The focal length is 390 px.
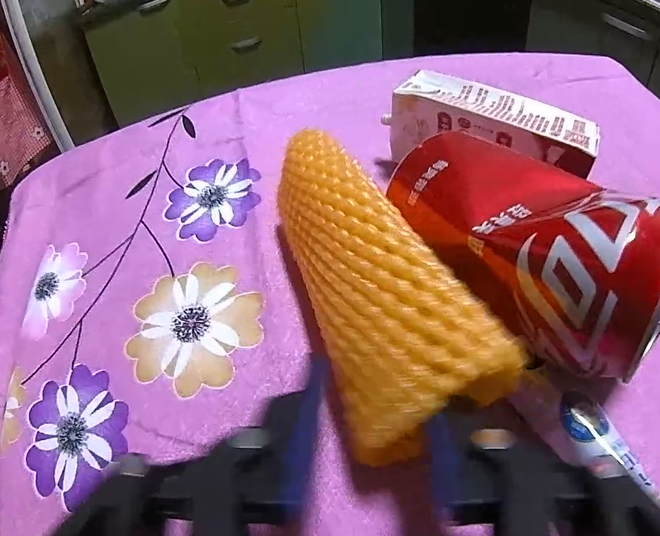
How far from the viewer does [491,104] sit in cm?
18.0

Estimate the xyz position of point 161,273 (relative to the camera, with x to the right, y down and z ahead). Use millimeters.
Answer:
(-93, 3, 198)

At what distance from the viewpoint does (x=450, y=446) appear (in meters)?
0.077

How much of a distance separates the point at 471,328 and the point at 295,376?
83 millimetres

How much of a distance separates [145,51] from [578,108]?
1583 mm

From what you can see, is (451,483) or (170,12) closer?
(451,483)

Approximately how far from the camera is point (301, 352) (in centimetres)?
16.0

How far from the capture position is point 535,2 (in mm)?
752

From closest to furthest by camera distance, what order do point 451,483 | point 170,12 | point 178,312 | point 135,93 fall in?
point 451,483
point 178,312
point 170,12
point 135,93

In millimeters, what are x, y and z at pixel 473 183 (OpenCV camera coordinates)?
(48, -29, 123)

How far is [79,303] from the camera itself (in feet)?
0.635

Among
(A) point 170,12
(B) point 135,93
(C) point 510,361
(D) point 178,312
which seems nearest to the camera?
(C) point 510,361

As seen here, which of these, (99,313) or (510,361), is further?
(99,313)

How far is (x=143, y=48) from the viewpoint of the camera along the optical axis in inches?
49.29

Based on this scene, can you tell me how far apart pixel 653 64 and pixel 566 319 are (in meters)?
0.877

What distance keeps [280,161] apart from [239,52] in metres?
1.502

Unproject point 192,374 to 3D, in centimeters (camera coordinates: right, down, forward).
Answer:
(-6.1, 4.6, 15.9)

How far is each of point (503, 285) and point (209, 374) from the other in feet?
0.403

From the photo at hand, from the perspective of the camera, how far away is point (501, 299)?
11.1cm

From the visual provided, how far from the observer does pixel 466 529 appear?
4.16 inches

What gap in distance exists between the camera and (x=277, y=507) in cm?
6.4

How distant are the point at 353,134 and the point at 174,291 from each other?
5.94 inches

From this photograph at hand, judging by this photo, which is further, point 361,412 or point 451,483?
point 361,412
